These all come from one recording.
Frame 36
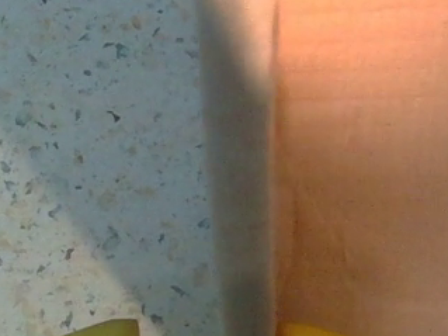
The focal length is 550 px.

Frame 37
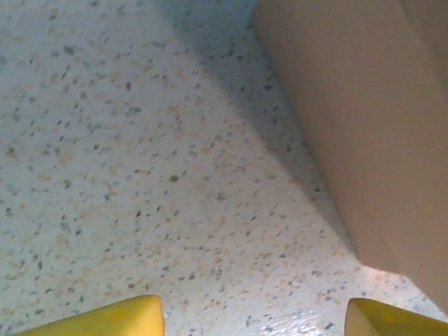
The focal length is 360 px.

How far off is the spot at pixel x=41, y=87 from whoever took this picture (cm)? approximately 16.3 cm
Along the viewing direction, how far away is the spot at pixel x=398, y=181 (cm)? approximately 12.6 cm
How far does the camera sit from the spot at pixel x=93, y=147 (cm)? approximately 16.4 cm
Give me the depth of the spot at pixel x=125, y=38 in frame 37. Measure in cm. approximately 17.6 cm
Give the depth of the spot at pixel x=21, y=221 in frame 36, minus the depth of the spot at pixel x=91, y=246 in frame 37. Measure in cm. -3.5 cm
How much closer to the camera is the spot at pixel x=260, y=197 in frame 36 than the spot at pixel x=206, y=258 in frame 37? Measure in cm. 6.2 cm
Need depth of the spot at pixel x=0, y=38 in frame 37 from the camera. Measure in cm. approximately 16.2 cm
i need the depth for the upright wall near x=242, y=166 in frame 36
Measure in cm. approximately 11.0 cm
